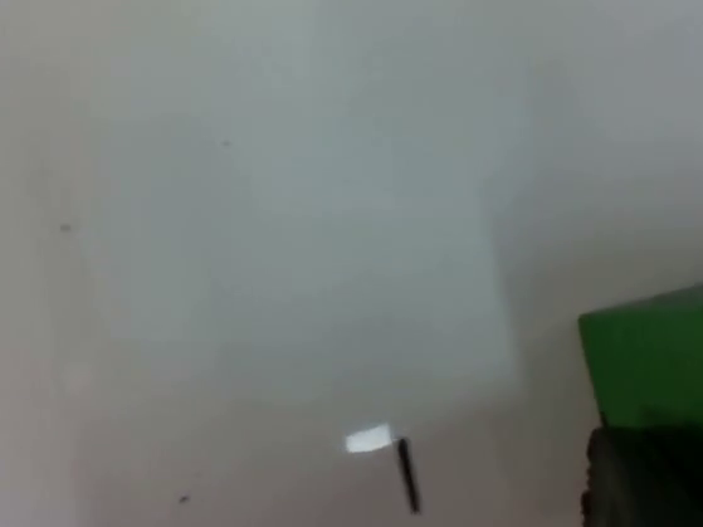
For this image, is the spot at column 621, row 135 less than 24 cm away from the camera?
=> yes
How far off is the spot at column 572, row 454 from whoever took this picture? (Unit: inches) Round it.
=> The camera is 6 in from the spot at column 572, row 454.
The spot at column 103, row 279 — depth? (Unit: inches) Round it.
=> About 5 in from the camera.
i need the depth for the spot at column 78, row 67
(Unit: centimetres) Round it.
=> About 12 cm from the camera.
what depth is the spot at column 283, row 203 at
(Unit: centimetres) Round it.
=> Depth: 13 cm.
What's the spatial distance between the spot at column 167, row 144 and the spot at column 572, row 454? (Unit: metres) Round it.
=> About 0.09 m.
